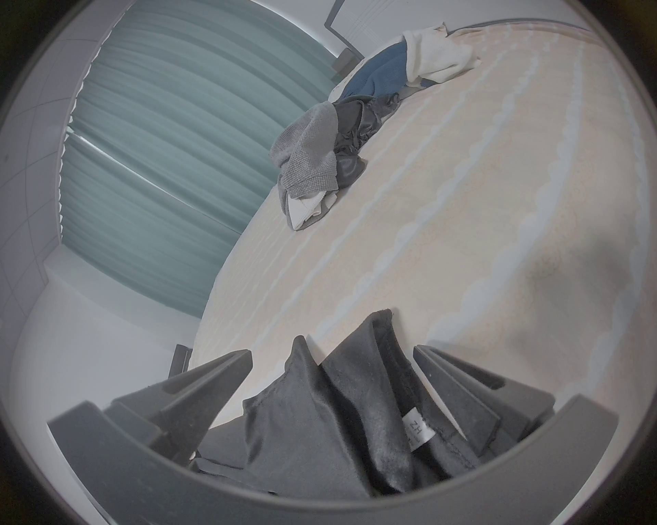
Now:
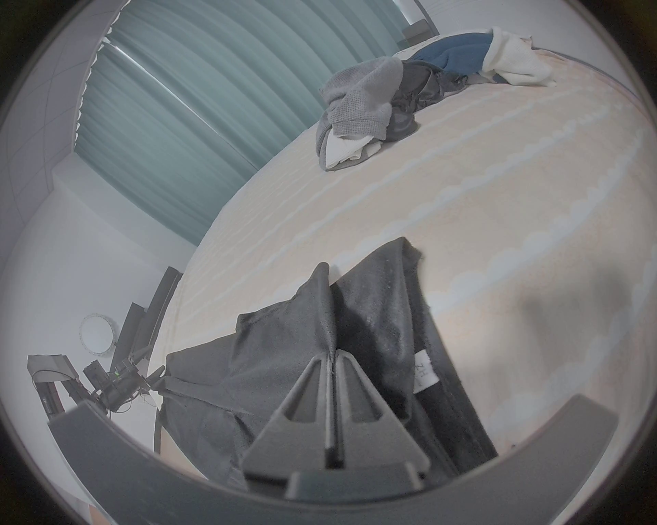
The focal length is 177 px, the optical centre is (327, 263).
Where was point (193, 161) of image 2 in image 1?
[177, 238]
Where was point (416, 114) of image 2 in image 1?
[360, 151]
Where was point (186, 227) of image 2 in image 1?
[185, 303]
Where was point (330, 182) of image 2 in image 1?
[301, 243]
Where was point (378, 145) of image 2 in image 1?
[333, 195]
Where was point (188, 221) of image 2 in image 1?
[186, 297]
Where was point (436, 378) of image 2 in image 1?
[432, 432]
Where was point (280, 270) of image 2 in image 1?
[276, 343]
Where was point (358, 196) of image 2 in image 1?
[327, 255]
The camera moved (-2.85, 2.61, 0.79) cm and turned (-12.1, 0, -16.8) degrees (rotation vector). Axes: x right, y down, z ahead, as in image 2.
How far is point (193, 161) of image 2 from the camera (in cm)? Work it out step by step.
Match in image 1: (177, 238)
Lens distortion: too large to triangulate
Estimated depth ≈ 129.8 cm
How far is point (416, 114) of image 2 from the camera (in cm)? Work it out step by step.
Match in image 1: (360, 151)
Lens distortion: too large to triangulate
Estimated depth ≈ 24.6 cm
